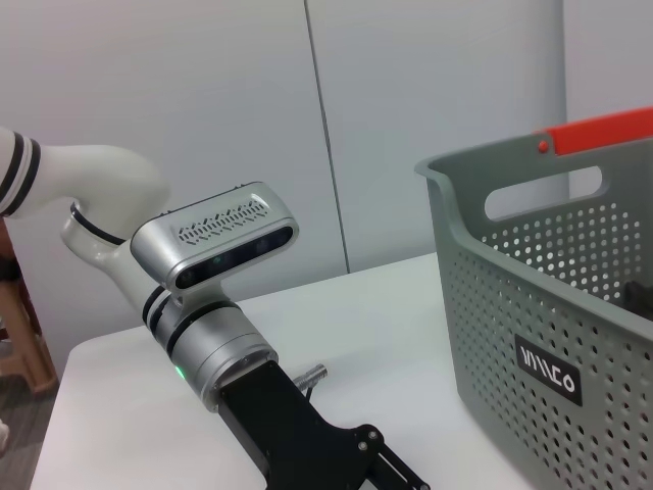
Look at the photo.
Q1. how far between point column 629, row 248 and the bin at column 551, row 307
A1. roughly 275 mm

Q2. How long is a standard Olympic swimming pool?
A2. An Olympic swimming pool is 50 metres long.

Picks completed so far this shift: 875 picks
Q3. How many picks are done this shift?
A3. 875 picks

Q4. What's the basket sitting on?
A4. On the white table

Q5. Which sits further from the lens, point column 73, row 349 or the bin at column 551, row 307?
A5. That's point column 73, row 349.

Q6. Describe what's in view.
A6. A white and silver robot arm with a camera and a black gripper reaches over a white table, next to a grey perforated basket with a red handle.

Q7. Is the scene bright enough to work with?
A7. Yes, it's evenly and brightly lit, with the arm and the table clearly visible.

